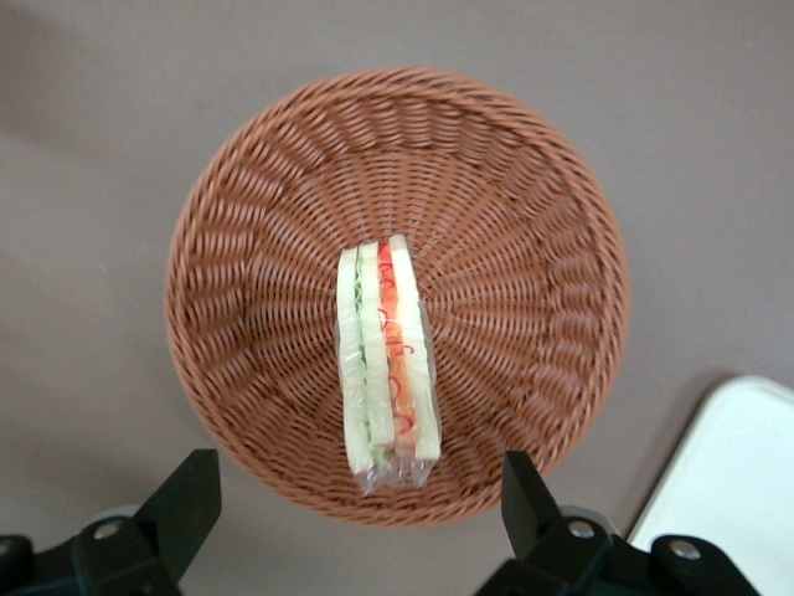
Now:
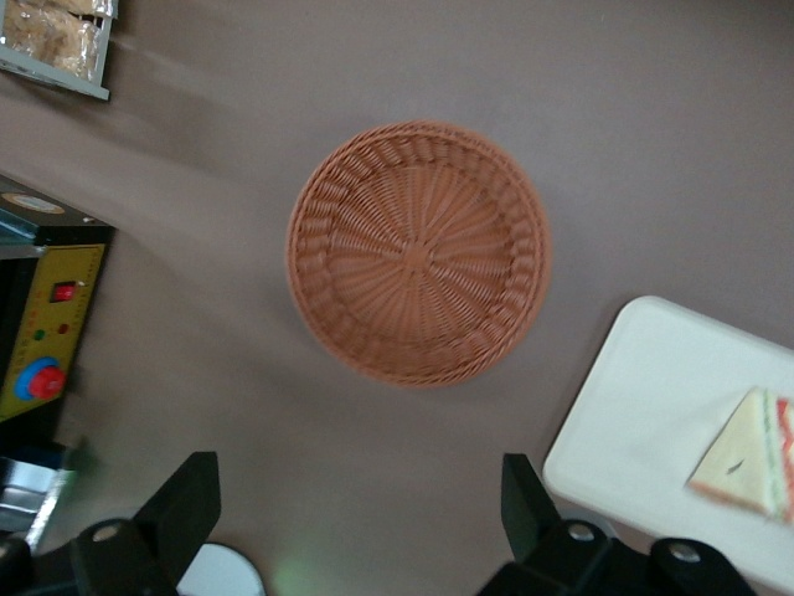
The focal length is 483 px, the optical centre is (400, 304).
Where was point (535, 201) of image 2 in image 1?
[609, 222]
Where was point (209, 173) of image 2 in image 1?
[38, 144]
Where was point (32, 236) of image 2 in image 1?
out of view
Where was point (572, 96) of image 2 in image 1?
[652, 58]
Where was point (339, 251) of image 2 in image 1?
[264, 289]
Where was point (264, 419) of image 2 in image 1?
hidden
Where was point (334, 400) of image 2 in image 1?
[250, 530]
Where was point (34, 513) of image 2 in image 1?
out of view
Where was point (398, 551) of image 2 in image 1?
out of view
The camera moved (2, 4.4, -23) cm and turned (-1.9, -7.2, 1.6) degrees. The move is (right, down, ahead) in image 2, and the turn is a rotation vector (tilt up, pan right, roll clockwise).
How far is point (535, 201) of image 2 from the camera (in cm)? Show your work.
Same point in image 1: (609, 222)
Lens distortion: small
With the camera's turn undone = (609, 222) rotated by (1.9, 7.2, -1.6) degrees = (685, 192)
Parallax in x = 685 − 535 = 150 px
Pixels from centre = 685 − 400 = 285 px
Depth = (focal length × move right − pixels from centre × move ahead) / parallax = (483 × 2 − 285 × (-23)) / 150 = (966 − (-6555)) / 150 = 7521 / 150 = 50.1 cm
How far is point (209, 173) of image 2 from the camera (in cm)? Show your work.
Same point in image 1: (38, 144)
Lens distortion: small
With the camera's turn undone = (38, 144) rotated by (1.9, 7.2, -1.6) degrees = (118, 148)
Parallax in x = 118 − 209 = -91 px
Pixels from centre = 118 − 400 = -282 px
Depth = (focal length × move right − pixels from centre × move ahead) / parallax = (483 × 2 − (-282) × (-23)) / (-91) = (966 − 6486) / (-91) = -5520 / (-91) = 60.7 cm
